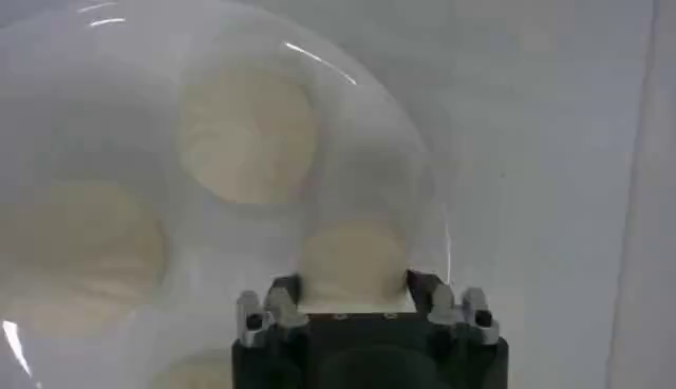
I need to know: is the spot at x=510, y=63 nearer the camera than the white plate at pixel x=423, y=169 is? (Y/N)
N

How far is the spot at x=71, y=309 from where the picture was taken? Give it in metres. Digits only.
0.190

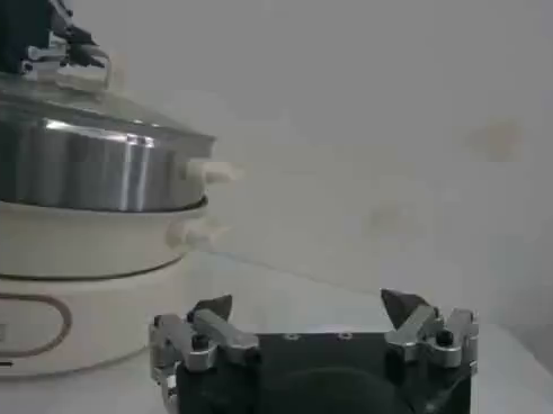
I need to know: is the spot at x=217, y=96 nearer the camera than the shiny steel pot at pixel x=54, y=170 is? (Y/N)
N

How far is the spot at x=422, y=87 from where the picture was taken? Give it in metres. Digits only.
0.620

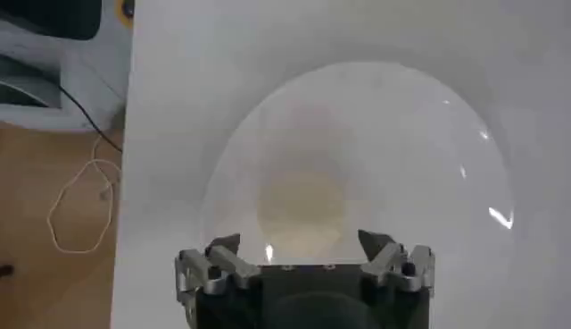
How far is the baozi at pixel x=302, y=206 from where the picture was taken? Give it in metres. Digits only.
0.278

